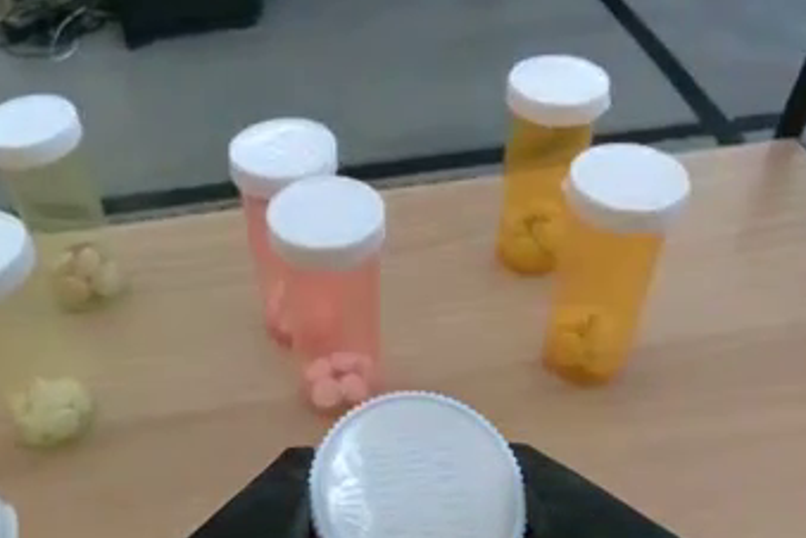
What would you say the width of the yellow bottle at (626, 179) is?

around 2.3 cm

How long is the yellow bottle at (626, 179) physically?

around 6.4 cm

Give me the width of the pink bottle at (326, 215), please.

around 2.2 cm

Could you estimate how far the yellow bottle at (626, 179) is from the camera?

around 17.5 cm

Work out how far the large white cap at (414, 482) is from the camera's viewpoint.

around 9.0 cm

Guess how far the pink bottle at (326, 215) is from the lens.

around 17.1 cm

